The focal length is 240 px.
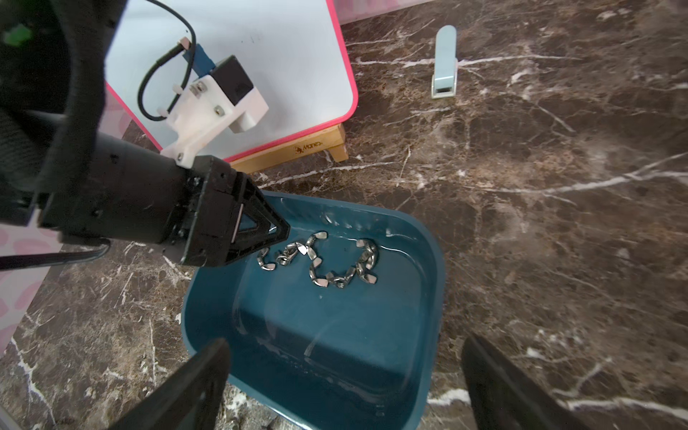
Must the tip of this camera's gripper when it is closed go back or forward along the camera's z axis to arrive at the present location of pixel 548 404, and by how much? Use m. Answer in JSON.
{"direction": "back", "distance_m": 0.037}

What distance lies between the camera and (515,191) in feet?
0.788

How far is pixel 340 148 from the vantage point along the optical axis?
1.017ft

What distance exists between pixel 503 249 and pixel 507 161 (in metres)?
0.090

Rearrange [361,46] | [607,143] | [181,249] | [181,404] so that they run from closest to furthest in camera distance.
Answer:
[181,404]
[181,249]
[607,143]
[361,46]

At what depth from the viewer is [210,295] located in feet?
0.895

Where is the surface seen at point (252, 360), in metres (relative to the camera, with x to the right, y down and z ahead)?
(-0.089, 0.135, 0.241)

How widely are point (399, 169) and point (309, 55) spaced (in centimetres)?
15.2

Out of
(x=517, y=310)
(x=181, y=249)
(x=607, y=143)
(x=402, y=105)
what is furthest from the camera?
(x=402, y=105)

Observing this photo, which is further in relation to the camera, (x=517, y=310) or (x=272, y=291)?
(x=272, y=291)

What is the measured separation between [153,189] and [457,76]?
348mm

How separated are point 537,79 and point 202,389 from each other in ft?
1.266

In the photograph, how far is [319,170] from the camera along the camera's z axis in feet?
1.105

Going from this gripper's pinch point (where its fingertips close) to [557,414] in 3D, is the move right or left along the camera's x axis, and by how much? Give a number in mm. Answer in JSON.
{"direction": "right", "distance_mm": 49}

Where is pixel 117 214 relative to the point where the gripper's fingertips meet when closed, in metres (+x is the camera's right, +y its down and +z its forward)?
(-0.125, -0.051, 0.038)

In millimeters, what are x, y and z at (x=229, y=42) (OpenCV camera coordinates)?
(-114, -166, 246)

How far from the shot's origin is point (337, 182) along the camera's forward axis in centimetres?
31.9

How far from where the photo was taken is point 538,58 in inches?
11.06

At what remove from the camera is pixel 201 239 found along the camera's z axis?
15.3cm

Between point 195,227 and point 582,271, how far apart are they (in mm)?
298

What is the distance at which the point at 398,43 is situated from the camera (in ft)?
1.216

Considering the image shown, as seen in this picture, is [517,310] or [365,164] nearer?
[517,310]

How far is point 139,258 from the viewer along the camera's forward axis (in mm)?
407

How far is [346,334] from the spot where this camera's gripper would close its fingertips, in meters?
0.163

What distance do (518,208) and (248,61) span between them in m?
0.308

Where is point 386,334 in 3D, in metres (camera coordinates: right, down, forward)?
(0.044, 0.107, 0.234)

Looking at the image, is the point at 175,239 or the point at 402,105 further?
the point at 402,105
